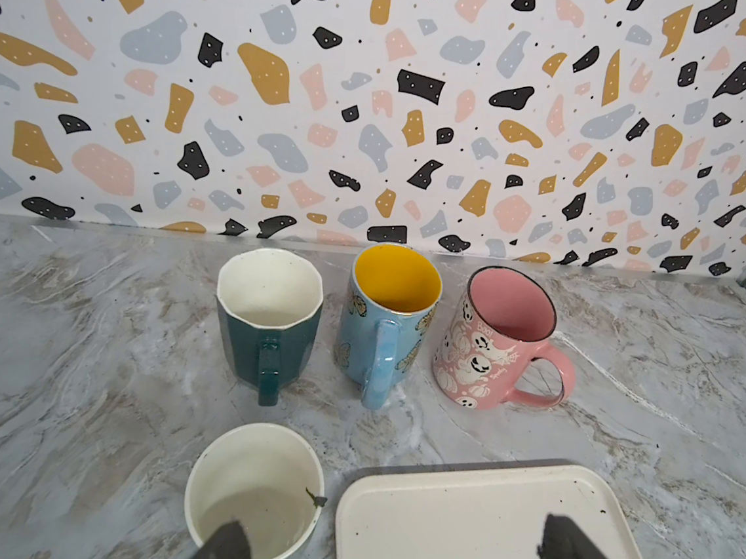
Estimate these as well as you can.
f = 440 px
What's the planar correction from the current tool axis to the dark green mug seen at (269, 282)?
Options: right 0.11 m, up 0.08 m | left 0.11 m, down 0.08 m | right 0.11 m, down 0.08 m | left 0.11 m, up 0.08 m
left 0.11 m, down 0.08 m
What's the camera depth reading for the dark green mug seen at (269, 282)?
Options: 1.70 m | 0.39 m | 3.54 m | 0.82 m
0.39 m
